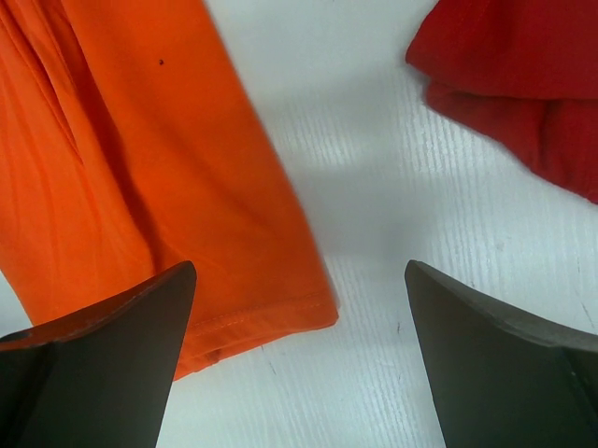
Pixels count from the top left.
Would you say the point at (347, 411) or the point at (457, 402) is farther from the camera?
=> The point at (347, 411).
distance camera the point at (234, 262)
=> Roughly 21 centimeters.
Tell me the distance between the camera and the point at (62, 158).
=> Roughly 21 centimeters.
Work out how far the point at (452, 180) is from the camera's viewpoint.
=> Roughly 18 centimeters.
